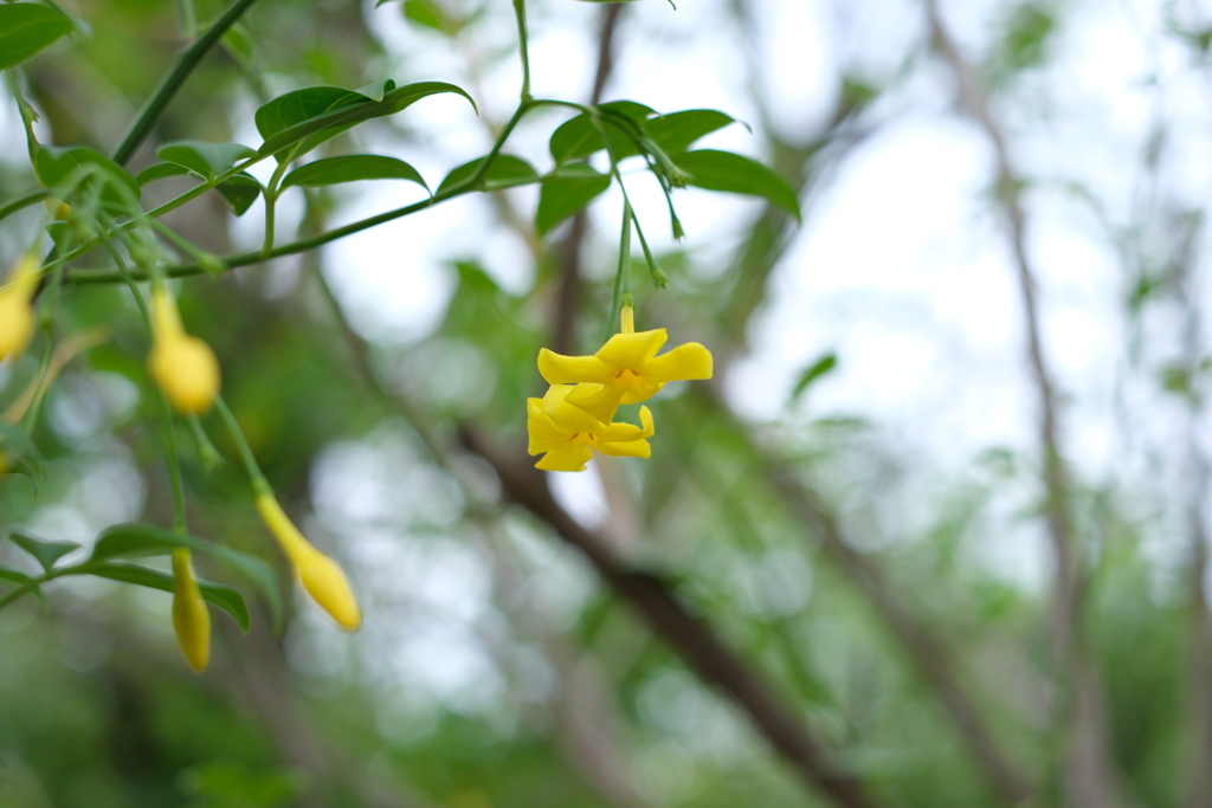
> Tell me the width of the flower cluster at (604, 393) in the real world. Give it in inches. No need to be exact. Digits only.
1
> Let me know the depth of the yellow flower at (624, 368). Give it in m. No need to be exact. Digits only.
0.17
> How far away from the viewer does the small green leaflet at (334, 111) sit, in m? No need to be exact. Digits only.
0.16
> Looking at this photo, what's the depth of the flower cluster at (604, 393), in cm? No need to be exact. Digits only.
17
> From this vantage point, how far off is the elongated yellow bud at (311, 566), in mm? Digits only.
169
